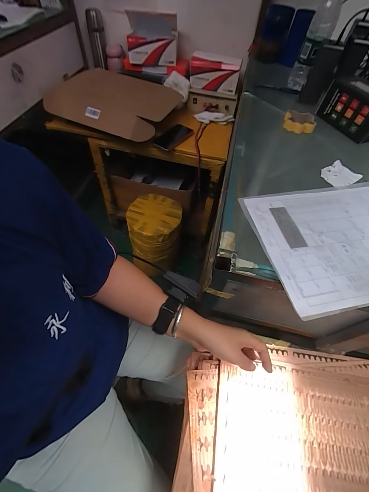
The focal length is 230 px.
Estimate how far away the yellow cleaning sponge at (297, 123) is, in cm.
56.1
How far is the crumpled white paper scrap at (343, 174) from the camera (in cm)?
46.9
